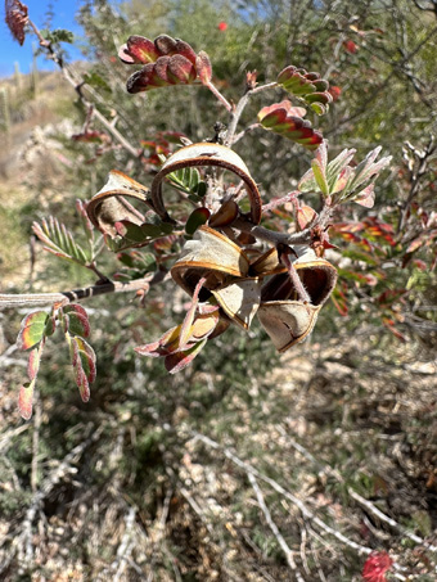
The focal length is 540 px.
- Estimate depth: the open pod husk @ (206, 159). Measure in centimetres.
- 8.8 cm
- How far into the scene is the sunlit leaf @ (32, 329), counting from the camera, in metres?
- 0.111 m
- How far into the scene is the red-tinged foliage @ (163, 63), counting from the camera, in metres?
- 0.104 m
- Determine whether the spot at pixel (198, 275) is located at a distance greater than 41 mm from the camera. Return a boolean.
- true
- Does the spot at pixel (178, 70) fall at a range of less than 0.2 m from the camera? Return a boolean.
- true
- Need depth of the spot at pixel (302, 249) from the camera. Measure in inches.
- 3.8 in
